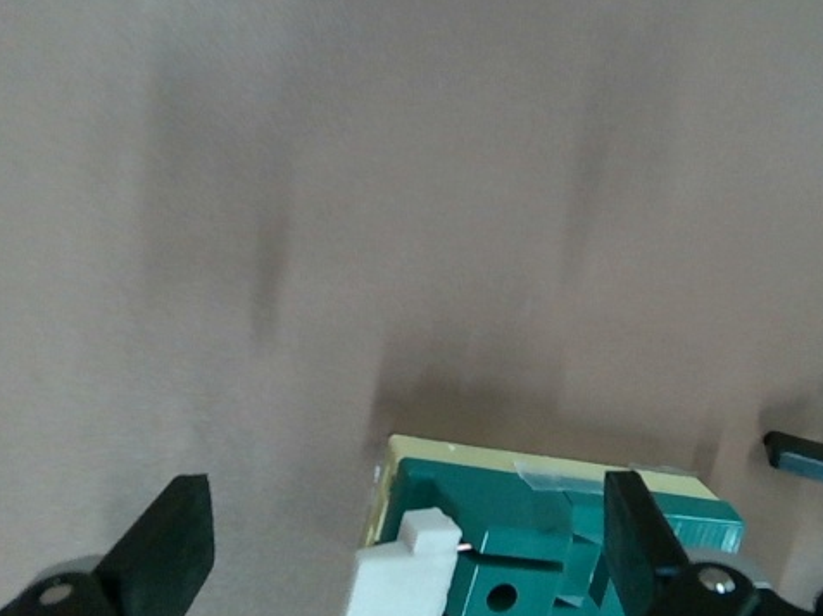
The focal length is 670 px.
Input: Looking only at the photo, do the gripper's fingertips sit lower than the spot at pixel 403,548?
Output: no
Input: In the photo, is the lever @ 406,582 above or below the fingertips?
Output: below
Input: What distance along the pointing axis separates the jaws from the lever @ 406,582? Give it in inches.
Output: 0.3
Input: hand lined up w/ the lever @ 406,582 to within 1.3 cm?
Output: no
